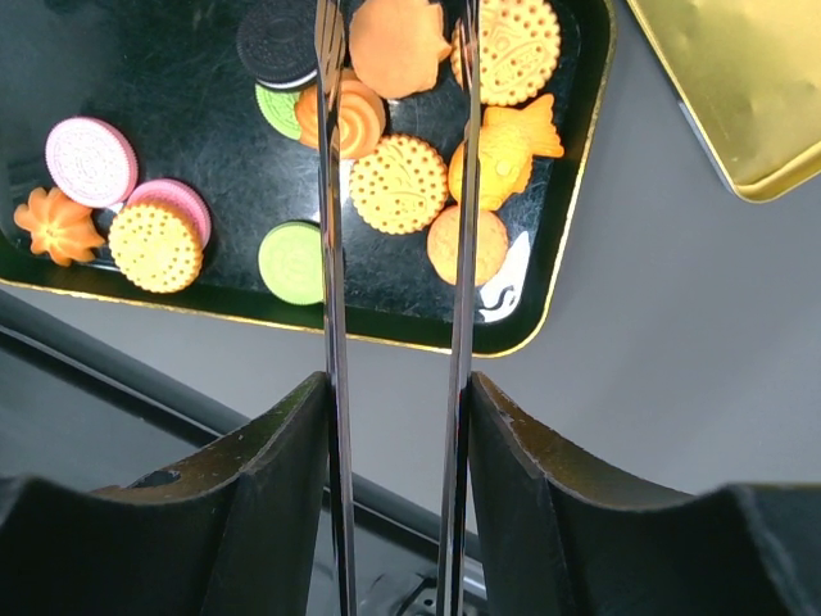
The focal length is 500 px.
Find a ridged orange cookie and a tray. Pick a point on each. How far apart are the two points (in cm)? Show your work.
Ridged orange cookie: at (520, 37), depth ≈ 21.9 cm
Tray: at (152, 67), depth ≈ 24.2 cm
Offset across the image ≈ 17.4 cm
Depth offset = 24.2 - 21.9 = 2.3 cm
Distance = sqrt(offset across the image^2 + depth offset^2) = sqrt(17.4^2 + 2.3^2) = 17.6 cm
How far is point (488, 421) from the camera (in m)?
0.107
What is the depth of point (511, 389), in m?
0.300
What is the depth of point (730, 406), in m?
0.295
